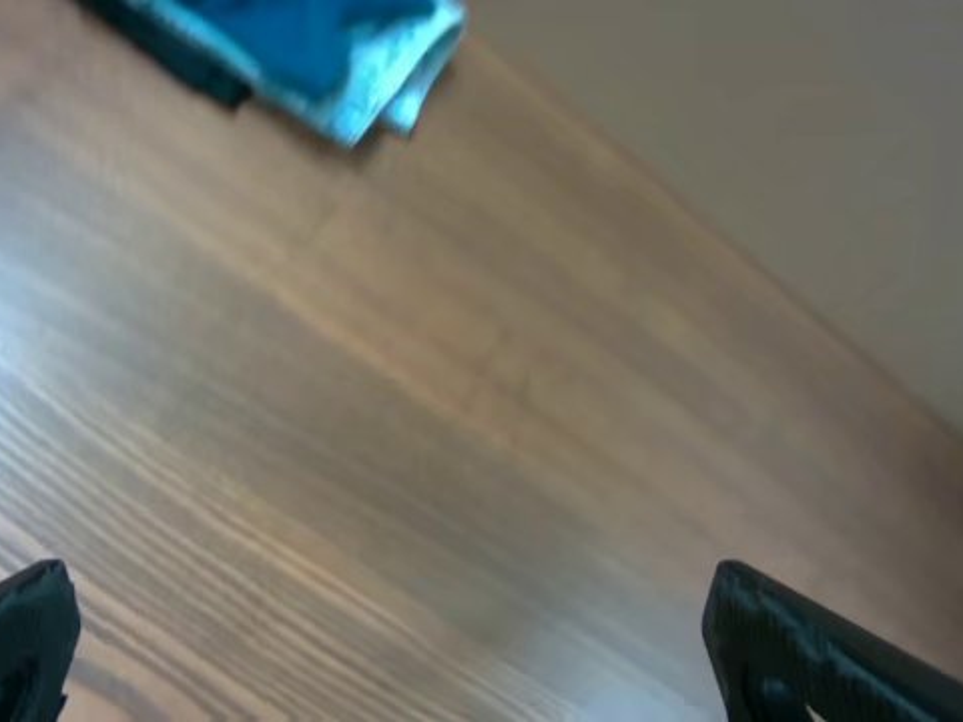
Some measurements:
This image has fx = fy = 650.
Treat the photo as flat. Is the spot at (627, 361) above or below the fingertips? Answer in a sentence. In the photo, the spot at (627, 361) is above the fingertips.
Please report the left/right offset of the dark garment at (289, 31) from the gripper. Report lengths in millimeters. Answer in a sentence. In the left-right direction, the dark garment at (289, 31) is displaced from the claw by 75 mm left.
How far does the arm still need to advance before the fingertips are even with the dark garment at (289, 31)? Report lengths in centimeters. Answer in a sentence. Along where the gripper points, the separation between its tips and the dark garment at (289, 31) is 43.6 cm.
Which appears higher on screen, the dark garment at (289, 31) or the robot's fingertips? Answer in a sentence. In the image, the dark garment at (289, 31) appears higher than the robot's fingertips.
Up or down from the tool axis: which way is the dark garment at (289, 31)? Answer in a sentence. For pointing at the dark garment at (289, 31), the required vertical shift in the end effector's frame is up.
